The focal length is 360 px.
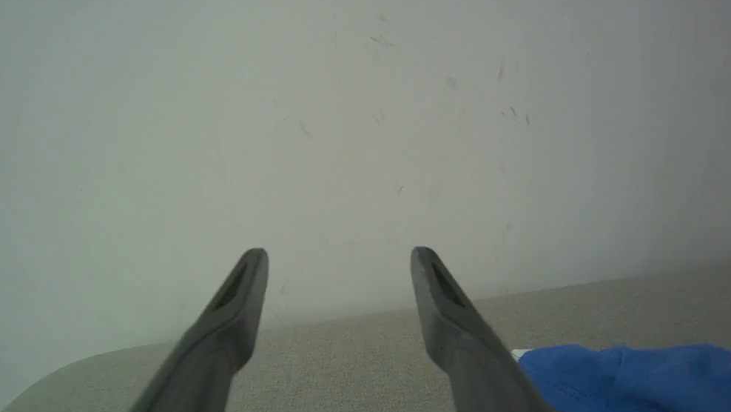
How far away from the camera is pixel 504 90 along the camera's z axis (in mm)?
466

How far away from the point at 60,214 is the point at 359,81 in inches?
17.40

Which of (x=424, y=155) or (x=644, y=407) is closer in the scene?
(x=644, y=407)

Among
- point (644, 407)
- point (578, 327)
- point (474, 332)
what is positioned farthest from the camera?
point (578, 327)

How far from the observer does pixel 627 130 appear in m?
0.495

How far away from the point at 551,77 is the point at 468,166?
0.493 feet

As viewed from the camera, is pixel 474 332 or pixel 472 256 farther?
pixel 472 256

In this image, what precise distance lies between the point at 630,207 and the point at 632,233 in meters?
0.041

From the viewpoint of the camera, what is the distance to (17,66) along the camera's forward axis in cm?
41.5

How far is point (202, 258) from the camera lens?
50.5 centimetres

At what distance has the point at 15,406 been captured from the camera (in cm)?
38.8

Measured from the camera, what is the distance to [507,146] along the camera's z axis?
0.488 meters

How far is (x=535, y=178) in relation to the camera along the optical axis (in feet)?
1.656

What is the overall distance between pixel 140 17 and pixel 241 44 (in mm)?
119

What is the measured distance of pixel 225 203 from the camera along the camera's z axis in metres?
0.482

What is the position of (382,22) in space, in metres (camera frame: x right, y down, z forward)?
(0.021, -0.217, 0.428)

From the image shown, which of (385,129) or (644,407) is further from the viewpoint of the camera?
(385,129)

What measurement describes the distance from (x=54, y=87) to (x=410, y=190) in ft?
1.536

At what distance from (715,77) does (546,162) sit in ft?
0.834

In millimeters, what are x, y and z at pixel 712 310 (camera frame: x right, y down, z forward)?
(318, 95, 330)

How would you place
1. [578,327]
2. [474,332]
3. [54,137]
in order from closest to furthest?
[474,332]
[578,327]
[54,137]

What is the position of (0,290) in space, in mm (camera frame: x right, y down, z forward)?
(-548, 127, 507)

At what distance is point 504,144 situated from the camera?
487 mm
